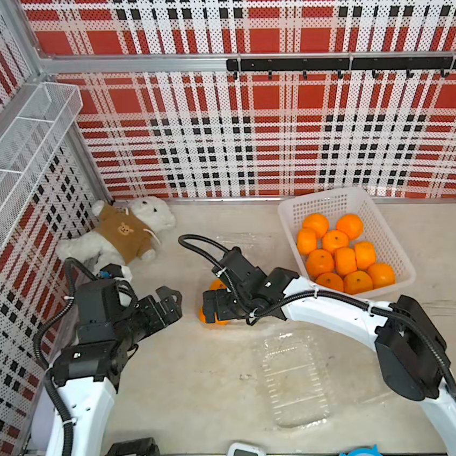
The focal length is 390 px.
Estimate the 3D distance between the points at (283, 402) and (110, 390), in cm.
43.0
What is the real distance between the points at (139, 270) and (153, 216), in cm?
15.6
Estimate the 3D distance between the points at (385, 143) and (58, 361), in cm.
97.2
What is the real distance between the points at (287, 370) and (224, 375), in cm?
14.3
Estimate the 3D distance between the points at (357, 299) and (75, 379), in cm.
40.0
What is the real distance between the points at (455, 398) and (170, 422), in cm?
56.9
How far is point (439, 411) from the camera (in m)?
0.578
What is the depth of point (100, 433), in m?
0.492
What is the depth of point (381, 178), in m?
1.248
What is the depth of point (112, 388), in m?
0.531
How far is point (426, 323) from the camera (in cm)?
57.0
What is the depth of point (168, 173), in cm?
120.8
